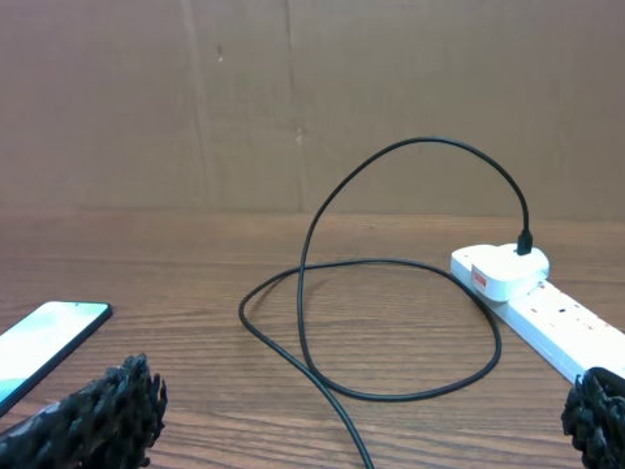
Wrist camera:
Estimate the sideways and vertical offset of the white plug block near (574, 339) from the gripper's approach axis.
Right: 15.9 centimeters; down: 14.7 centimeters.
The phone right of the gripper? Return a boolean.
False
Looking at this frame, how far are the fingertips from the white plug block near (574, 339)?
29.5 centimeters.
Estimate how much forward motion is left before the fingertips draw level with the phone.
19.0 centimeters.
